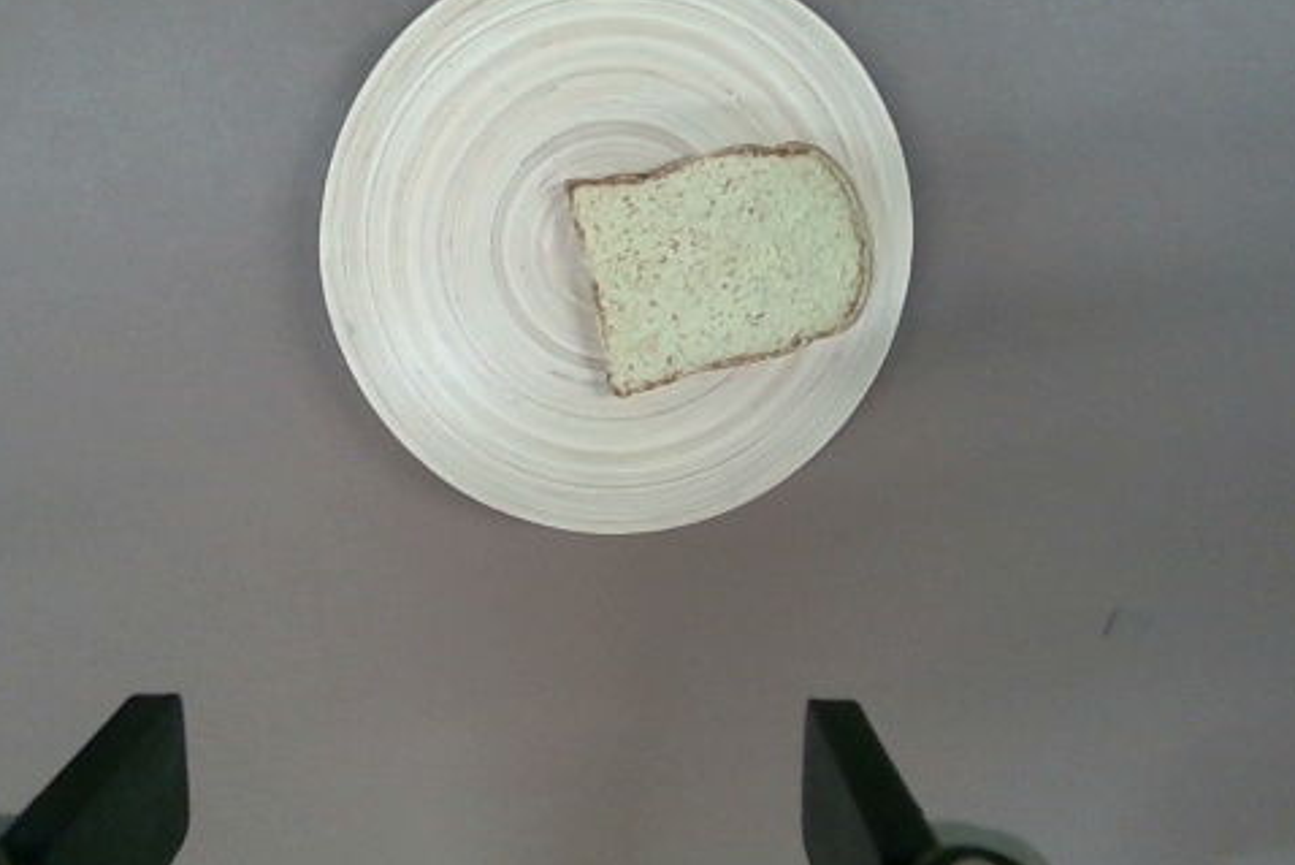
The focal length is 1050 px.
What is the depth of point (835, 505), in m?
0.611
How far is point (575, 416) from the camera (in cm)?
57.7
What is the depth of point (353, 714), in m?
0.634
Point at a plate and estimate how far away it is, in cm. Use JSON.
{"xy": [586, 61], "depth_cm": 53.3}
